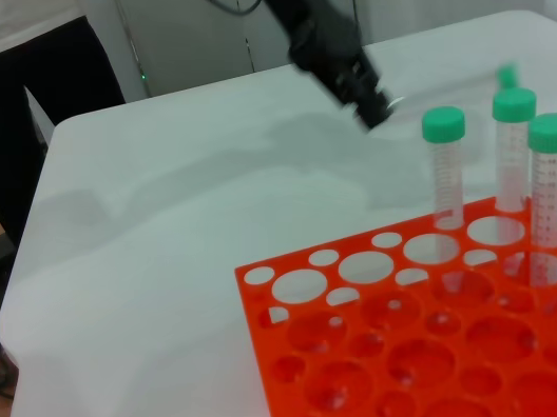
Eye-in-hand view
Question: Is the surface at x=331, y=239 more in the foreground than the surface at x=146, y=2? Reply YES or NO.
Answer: YES

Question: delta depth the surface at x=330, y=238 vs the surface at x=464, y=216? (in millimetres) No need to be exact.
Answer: My estimate is 125 mm.

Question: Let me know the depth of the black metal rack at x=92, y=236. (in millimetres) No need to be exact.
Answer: I don't see any black metal rack in this image.

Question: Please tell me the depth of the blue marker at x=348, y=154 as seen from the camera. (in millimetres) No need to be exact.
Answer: I don't see the blue marker anywhere in the frame.

